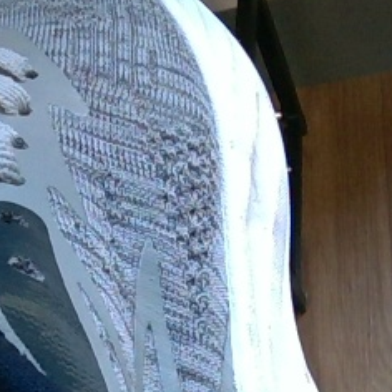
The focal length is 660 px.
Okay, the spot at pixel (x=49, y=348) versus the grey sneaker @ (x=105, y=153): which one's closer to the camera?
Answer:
the spot at pixel (x=49, y=348)
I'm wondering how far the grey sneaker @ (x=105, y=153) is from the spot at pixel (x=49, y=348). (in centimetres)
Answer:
about 6.0 cm
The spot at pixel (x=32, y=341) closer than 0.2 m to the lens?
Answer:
yes
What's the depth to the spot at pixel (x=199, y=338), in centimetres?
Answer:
about 12.7 cm
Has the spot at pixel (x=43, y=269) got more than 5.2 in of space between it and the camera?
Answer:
no
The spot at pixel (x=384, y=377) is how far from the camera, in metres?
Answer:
about 0.549 m
